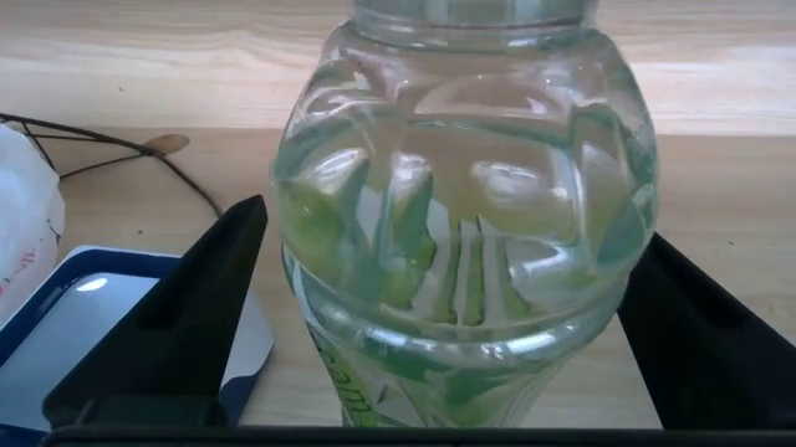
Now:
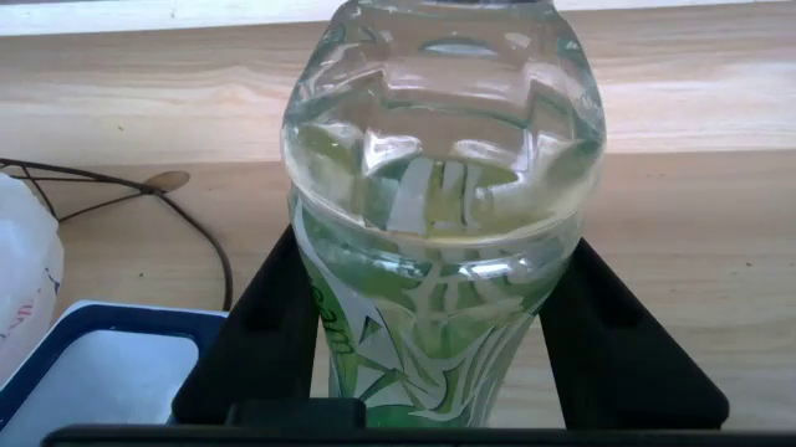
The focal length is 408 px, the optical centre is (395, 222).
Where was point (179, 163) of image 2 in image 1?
[179, 127]
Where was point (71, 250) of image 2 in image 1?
[71, 205]
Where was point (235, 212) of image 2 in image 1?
[234, 176]
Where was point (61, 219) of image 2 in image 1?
[61, 176]
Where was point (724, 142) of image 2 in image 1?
[720, 126]
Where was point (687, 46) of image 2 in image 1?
[689, 26]
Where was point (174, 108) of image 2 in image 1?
[175, 70]
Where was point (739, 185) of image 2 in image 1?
[731, 168]
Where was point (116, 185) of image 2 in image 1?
[115, 146]
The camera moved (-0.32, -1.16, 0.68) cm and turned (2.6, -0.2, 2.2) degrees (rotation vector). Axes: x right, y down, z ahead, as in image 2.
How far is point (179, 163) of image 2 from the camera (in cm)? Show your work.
In image 1: (179, 127)
Lens distortion: small
Corrected for the turn = (179, 127) rotated by (-2.6, 0.2, -2.2) degrees = (180, 155)
Disparity in y = 155 - 163 = -8 px, too small to triangulate
Estimated depth ≈ 46.6 cm
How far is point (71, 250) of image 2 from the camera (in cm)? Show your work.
In image 1: (71, 205)
Lens distortion: small
Corrected for the turn = (71, 205) rotated by (-2.6, 0.2, -2.2) degrees = (73, 236)
Disparity in y = 236 - 250 = -14 px
Pixels from centre = 236 - 222 = 14 px
Depth = (focal length × move down - pixels from centre × move ahead) / disparity = (408 × (-1.16) - 14 × 0.68) / (-14) = (-473.28 - 9.52) / (-14) = -482.8 / (-14) = 34.5 cm
